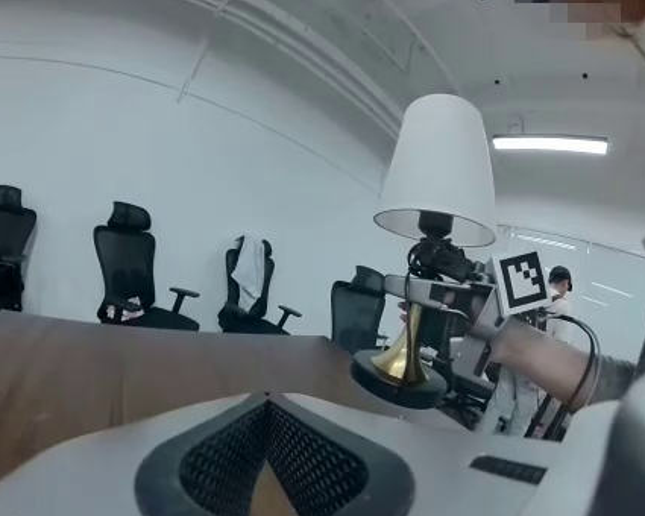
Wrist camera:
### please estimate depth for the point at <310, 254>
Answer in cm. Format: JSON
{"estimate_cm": 236.4}

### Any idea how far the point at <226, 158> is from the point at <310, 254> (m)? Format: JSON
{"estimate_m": 1.210}

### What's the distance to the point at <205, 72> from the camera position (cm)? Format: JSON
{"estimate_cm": 148.8}

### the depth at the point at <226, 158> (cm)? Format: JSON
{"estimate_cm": 171.6}

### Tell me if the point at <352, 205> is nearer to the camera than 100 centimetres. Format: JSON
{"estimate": false}

